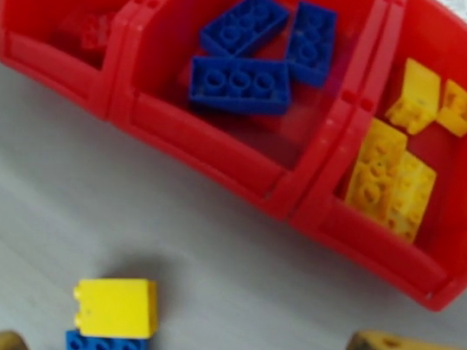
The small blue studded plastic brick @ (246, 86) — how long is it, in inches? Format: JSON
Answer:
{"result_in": 2.5}
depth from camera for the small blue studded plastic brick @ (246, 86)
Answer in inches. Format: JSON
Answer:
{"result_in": 8.7}
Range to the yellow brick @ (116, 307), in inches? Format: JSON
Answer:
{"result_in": 7.2}
